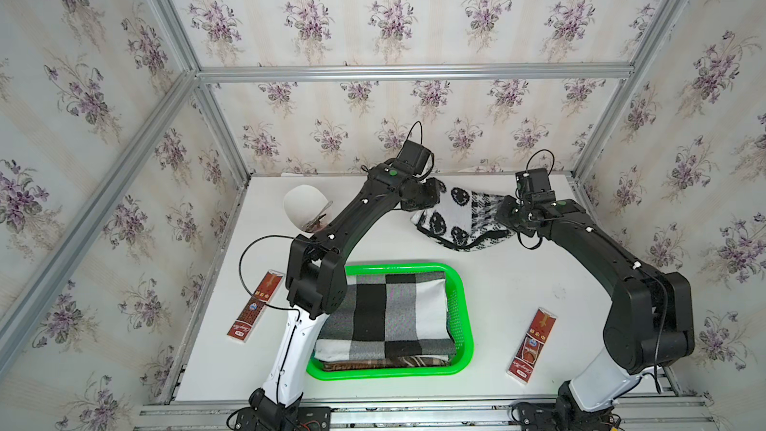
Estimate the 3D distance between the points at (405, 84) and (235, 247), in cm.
70.1
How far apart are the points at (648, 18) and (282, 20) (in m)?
0.919
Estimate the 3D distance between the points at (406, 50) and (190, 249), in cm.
81.0
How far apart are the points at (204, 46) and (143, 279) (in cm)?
60.1
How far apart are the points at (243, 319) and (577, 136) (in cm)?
114.8
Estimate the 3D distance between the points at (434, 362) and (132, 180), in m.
0.737
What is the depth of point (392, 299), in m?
0.877
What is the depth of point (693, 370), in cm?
81.2
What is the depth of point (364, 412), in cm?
77.9
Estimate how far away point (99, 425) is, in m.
0.669
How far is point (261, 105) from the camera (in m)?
1.056
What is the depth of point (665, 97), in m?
0.893
